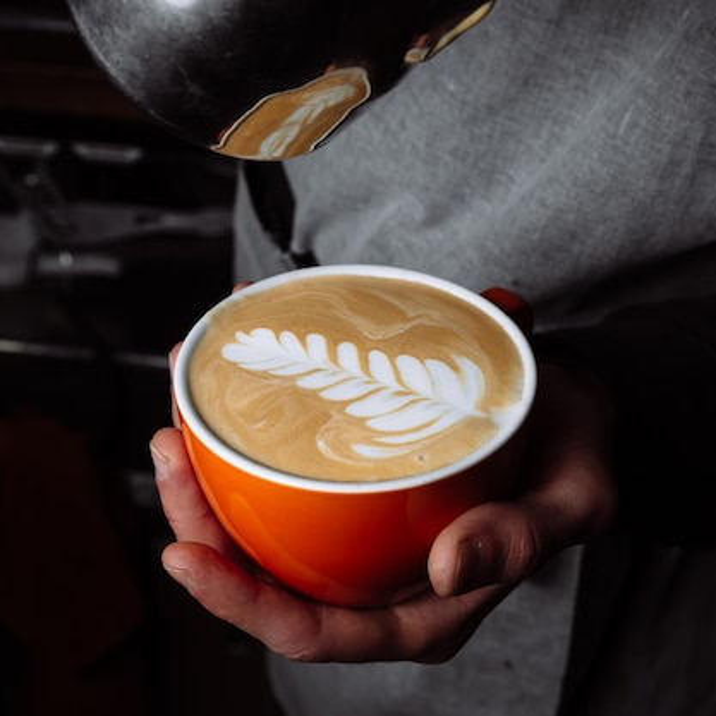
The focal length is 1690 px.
Prompt: Is the camera more than 40cm away from the cup rim seen at (351, 485)?
A: Yes B: No
Response: A

Prompt: Checking: how far is the orange ceramic cup seen at (349, 514) from my camera right now?
A: 48cm B: 33cm C: 71cm
Response: A

Prompt: Would the spot at (400, 105) be more than 80cm from the camera in this shot?
A: No B: Yes
Response: A

Prompt: The spot at (440, 555) or the spot at (497, 30): which one is farther away from the camera?
A: the spot at (440, 555) B: the spot at (497, 30)
Response: B

Prompt: Estimate depth: the spot at (194, 526).
A: 53cm B: 16cm C: 35cm D: 23cm
Response: A

